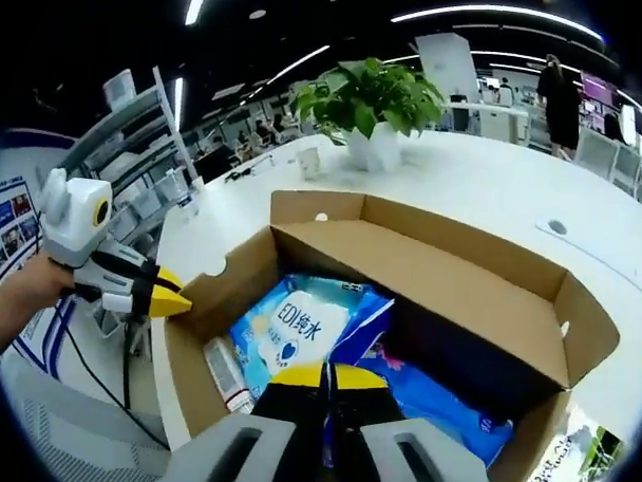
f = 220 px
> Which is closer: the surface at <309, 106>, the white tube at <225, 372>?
the white tube at <225, 372>
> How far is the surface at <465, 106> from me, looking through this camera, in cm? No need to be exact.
231 cm
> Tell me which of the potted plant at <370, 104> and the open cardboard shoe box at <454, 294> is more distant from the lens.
the potted plant
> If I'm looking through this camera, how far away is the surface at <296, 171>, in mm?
763 mm
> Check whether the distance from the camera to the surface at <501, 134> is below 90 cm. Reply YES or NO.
NO
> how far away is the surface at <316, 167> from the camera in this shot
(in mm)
624 mm
